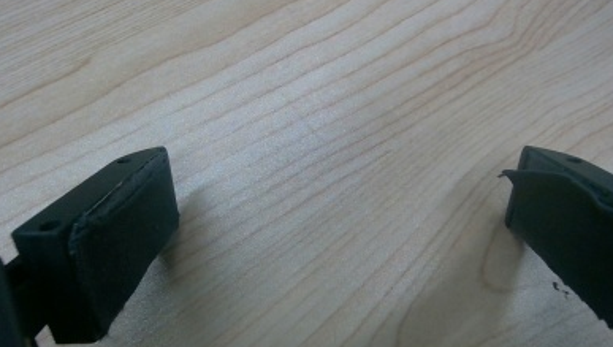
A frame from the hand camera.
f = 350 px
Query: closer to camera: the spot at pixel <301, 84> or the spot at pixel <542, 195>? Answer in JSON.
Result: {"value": "spot at pixel <542, 195>"}
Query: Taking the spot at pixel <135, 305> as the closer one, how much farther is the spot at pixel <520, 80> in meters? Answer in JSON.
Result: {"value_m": 0.023}
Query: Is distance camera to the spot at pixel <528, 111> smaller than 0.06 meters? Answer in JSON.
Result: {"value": false}
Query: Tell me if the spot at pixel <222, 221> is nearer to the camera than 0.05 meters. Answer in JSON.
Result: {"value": false}
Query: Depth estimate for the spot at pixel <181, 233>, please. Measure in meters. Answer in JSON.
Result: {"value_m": 0.097}
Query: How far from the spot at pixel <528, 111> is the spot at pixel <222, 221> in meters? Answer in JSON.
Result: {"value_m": 0.102}
